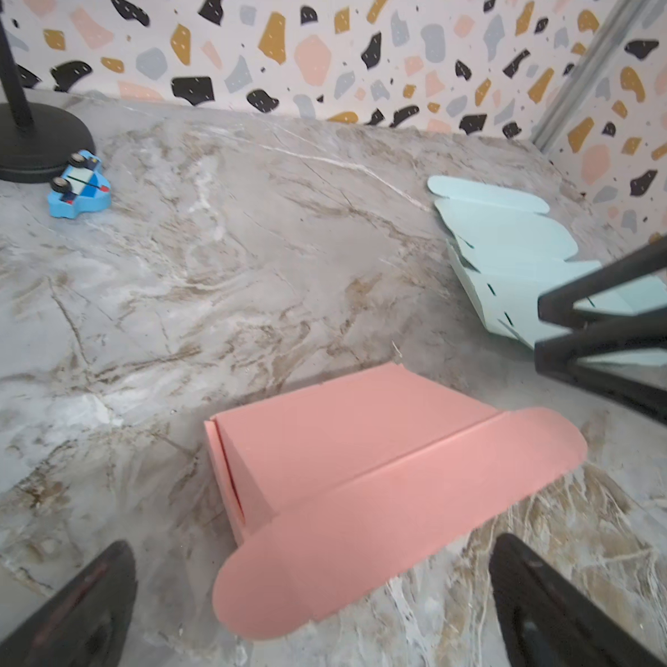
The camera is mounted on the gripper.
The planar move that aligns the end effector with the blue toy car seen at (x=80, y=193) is 20.8cm to the left and 5.0cm up.
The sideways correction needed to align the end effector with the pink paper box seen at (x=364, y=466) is 2.7cm to the right.
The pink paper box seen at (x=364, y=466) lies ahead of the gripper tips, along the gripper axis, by 7.5cm.
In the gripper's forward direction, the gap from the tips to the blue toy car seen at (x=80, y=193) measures 31.2cm.
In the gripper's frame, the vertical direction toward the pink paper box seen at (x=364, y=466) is down.
